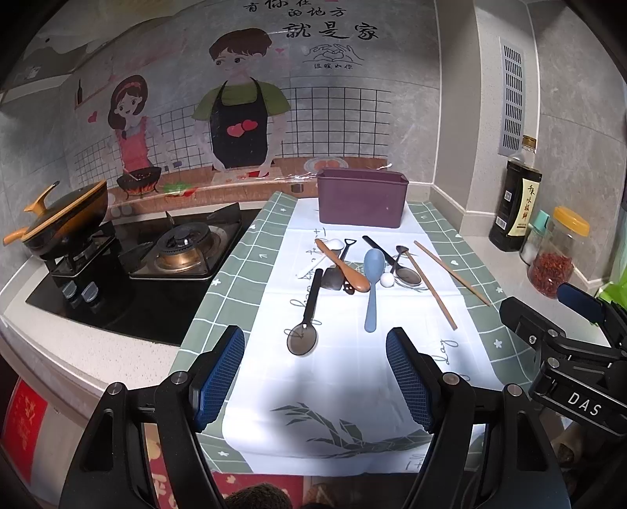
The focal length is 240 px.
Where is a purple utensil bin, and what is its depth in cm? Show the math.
Pixel: (363, 198)
Edge pixels: (317, 194), (405, 200)
Span in pixels = √((405 − 317)² + (200 − 194)²) = 88 px
True span ≈ 18.4 cm
Distance = focal length × true span / span in pixels = 240 × 18.4 / 88 = 50.2 cm
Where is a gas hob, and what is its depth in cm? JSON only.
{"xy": [184, 251], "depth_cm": 39.1}
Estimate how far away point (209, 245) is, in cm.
43.8
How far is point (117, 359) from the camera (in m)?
0.230
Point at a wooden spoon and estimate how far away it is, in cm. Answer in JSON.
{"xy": [345, 266], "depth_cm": 37.3}
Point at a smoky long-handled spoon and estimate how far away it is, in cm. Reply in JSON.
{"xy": [308, 317], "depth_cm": 30.2}
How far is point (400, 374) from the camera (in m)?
0.091
